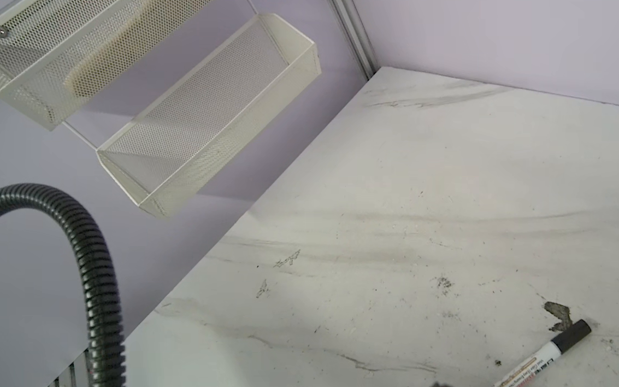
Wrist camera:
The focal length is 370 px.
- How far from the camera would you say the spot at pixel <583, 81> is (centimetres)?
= 43
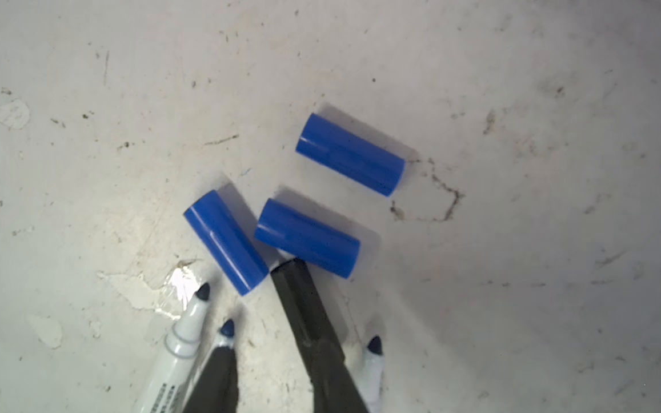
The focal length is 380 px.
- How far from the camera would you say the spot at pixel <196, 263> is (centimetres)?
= 14
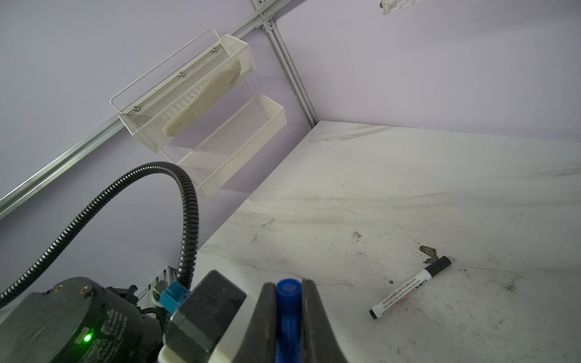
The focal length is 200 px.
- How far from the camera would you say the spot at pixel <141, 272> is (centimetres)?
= 63
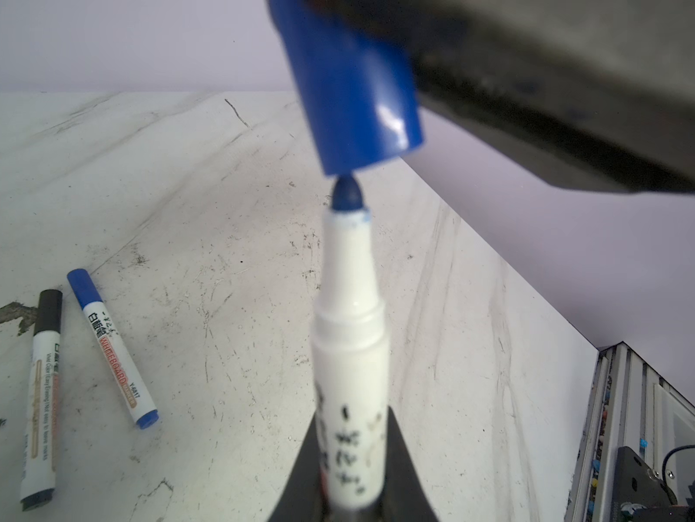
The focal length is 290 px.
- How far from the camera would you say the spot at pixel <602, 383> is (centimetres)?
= 45
